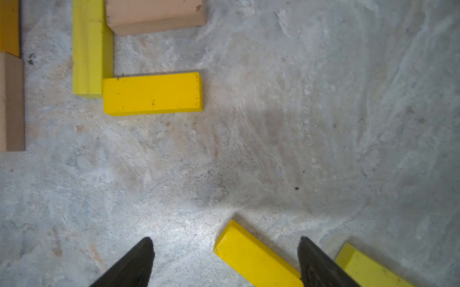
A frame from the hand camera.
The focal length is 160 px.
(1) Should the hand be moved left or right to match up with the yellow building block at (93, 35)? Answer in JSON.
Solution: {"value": "left"}
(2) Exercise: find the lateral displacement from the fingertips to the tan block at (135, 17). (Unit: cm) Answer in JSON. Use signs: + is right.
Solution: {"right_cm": -8.2}
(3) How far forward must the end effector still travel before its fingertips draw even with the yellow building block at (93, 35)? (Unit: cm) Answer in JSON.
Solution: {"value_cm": 11.6}
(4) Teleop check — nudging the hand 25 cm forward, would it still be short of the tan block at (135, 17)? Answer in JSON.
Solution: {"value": false}
